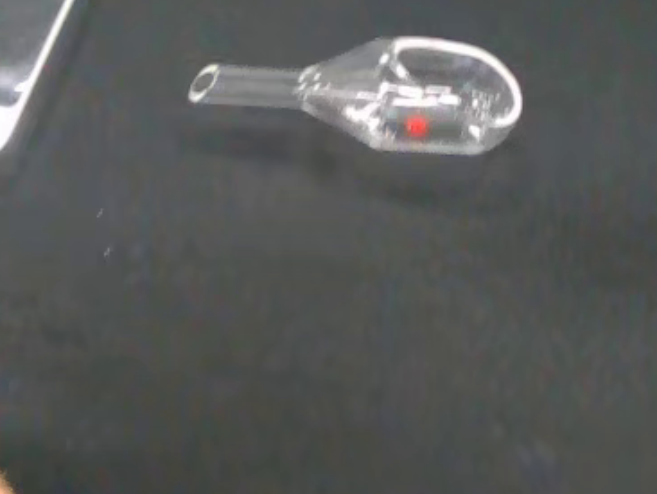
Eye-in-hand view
Tell me the distance between the camera and pixel column 327, row 478. Measure in centimeters.
29.7
distance from camera to pixel column 598, row 96, in centimeters?
38.7
How far is pixel column 627, row 415 from where the picture was taken, in centimeters?
31.6
I'd like the distance from the camera to pixel column 455, row 264. Measure in centimeters.
34.1
Find the depth of pixel column 255, row 227. Measure in centimeters.
34.2
Give the 3D distance separating pixel column 455, row 264 and pixel column 119, row 45. Measure in centimeters.
13.9
